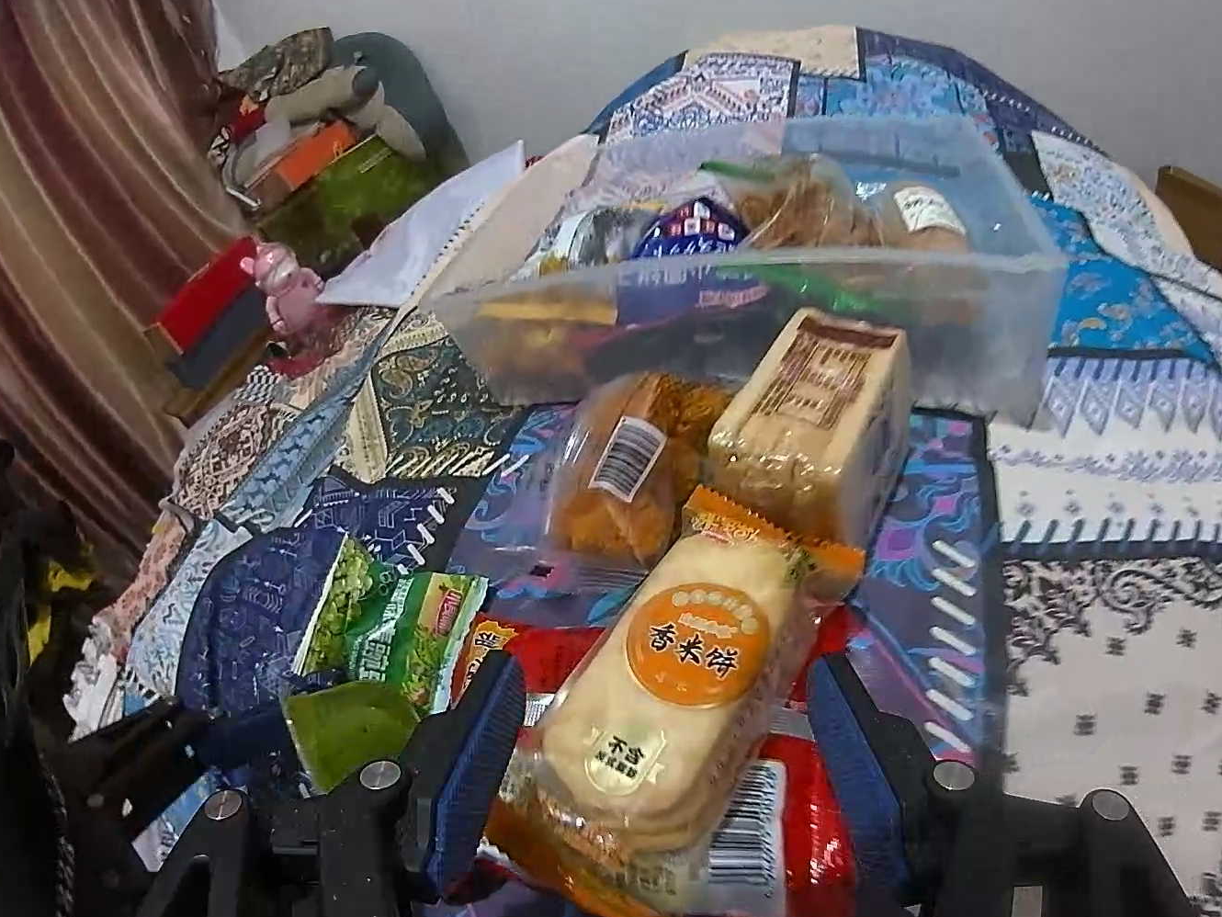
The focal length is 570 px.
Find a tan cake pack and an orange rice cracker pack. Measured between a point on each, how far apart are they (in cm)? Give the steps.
Tan cake pack: pixel (818, 413), depth: about 14.3 cm
Orange rice cracker pack: pixel (680, 698), depth: about 11.0 cm
Gap across the image: about 7.4 cm
Depth gap = 14.3 - 11.0 = 3.3 cm
Total distance = sqrt(gap across the image^2 + depth gap^2) = sqrt(7.4^2 + 3.3^2) = 8.1 cm
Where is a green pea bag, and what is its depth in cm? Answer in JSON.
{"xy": [386, 643], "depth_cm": 17.5}
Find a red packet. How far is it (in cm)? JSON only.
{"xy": [818, 827], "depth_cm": 11.1}
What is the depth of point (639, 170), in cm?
39.7
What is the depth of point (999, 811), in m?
0.064
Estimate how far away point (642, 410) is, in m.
0.171
